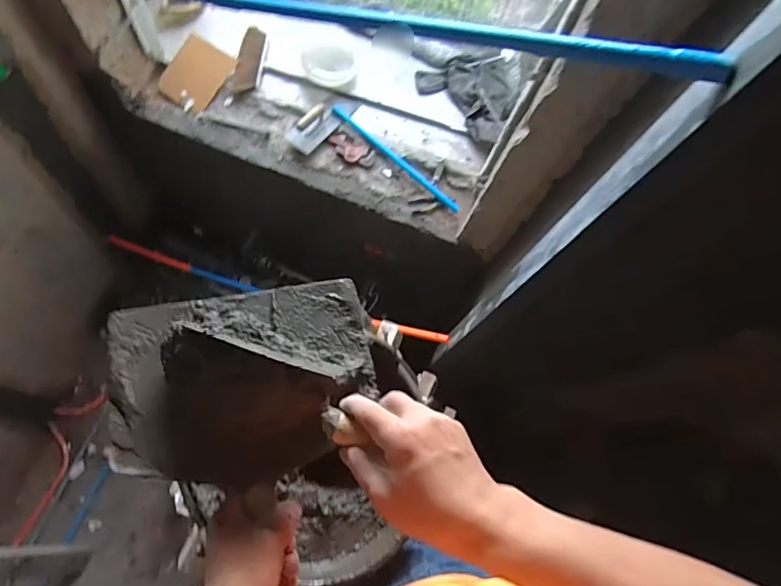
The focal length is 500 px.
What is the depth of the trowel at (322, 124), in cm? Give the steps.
Opposite edges: (293, 148), (344, 99)
Actual size ≈ 23.6 cm
Size in pixels = √((344 − 293)² + (148 − 99)²) = 71 px
Distance = focal length × actual size ÷ size in pixels = 500 × 23.6 ÷ 71 = 166.2 cm
